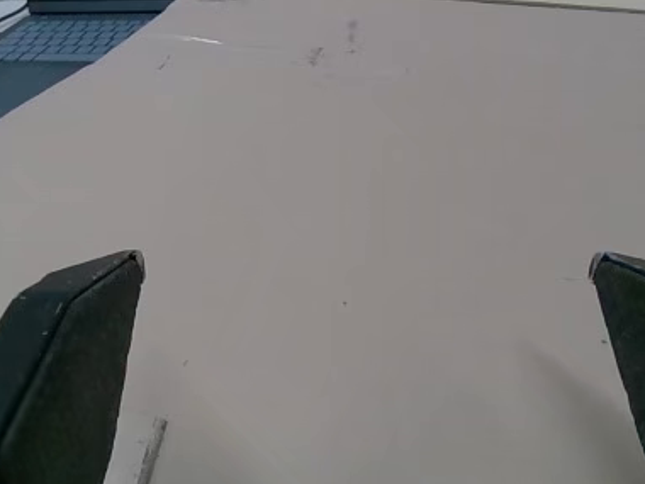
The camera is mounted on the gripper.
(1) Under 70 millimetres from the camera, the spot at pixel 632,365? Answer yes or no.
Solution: no
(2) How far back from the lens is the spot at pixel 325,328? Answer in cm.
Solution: ~14.5 centimetres
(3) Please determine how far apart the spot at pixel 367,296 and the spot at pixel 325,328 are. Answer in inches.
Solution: ~0.5 inches
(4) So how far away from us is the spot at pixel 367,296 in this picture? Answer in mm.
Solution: ~153 millimetres
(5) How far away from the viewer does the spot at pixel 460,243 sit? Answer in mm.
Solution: ~166 millimetres
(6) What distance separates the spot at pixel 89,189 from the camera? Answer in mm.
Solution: ~195 millimetres
